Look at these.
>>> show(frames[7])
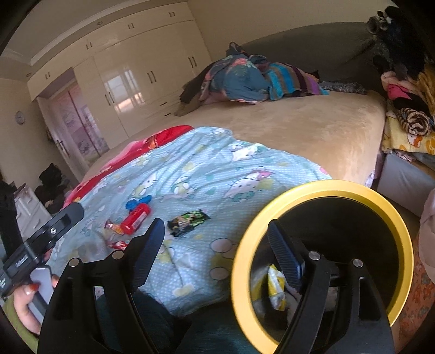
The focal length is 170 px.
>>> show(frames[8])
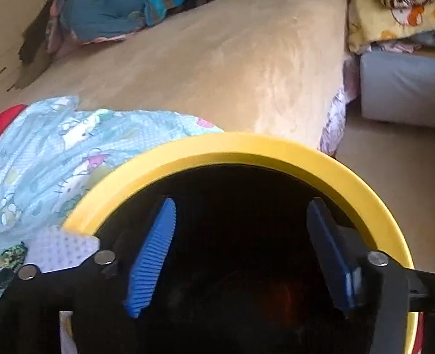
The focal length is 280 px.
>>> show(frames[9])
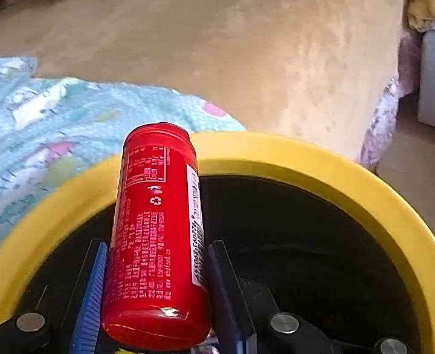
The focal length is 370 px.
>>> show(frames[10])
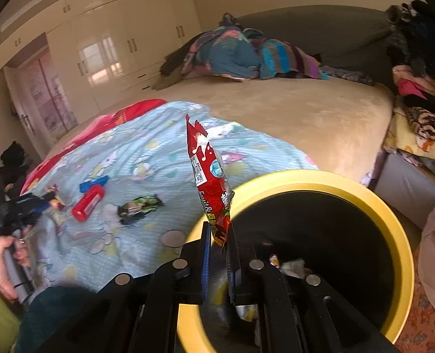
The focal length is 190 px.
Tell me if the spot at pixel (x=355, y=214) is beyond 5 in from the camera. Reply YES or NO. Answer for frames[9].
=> YES
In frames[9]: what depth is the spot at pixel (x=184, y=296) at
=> About 4.1 in from the camera.
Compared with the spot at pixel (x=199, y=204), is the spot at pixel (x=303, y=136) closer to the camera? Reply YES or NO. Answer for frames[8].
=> NO
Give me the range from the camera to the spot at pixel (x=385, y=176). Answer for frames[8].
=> I'd say 26.8 in.
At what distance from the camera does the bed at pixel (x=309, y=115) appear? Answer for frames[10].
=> The depth is 18.9 in.
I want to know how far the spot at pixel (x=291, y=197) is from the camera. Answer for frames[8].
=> The spot at pixel (x=291, y=197) sits about 8.9 in away.
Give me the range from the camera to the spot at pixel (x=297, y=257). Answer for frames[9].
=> I'd estimate 9.2 in.
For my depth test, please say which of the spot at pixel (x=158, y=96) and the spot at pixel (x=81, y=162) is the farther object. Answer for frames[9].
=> The spot at pixel (x=158, y=96) is further away.
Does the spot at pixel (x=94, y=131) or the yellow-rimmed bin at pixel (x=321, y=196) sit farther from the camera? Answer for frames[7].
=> The spot at pixel (x=94, y=131) is the more distant one.
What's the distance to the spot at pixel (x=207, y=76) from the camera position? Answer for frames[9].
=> The camera is 15.9 in from the spot at pixel (x=207, y=76).
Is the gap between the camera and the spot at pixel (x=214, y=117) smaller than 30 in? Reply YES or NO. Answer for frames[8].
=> YES
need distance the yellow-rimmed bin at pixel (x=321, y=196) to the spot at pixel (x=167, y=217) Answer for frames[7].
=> My estimate is 11.9 in.
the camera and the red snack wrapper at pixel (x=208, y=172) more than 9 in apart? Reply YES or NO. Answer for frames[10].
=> NO
